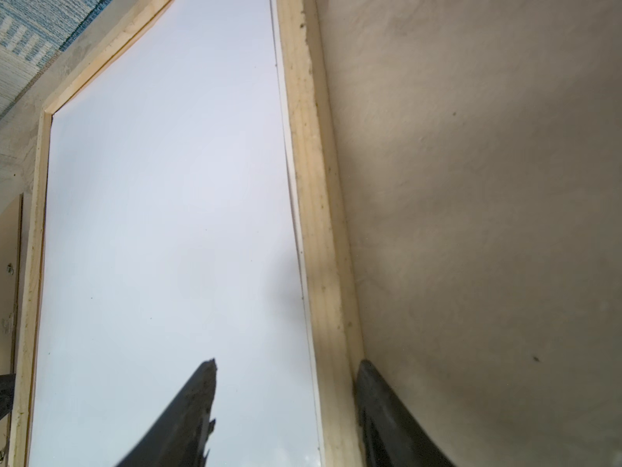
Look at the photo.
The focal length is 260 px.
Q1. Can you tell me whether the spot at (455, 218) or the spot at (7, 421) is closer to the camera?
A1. spot at (455, 218)

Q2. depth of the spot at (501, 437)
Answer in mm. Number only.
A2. 96

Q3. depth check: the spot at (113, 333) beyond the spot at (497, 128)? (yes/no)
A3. yes

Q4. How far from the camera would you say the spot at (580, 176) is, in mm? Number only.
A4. 95

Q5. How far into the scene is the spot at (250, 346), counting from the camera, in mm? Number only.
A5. 133

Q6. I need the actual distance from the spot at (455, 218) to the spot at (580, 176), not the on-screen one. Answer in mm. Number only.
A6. 37

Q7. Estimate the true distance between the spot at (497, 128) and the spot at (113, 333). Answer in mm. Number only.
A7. 250

